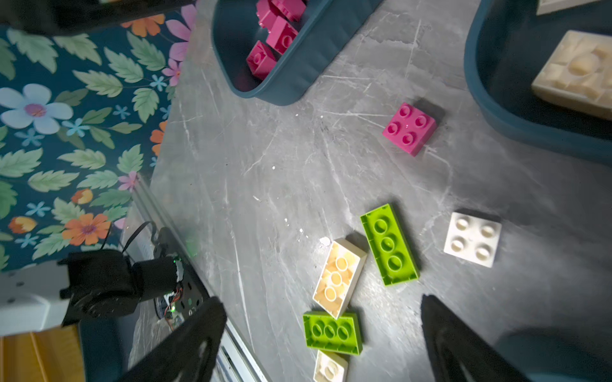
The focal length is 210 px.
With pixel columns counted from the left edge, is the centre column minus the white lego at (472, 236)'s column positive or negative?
Negative
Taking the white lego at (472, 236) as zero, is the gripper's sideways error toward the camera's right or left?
Left
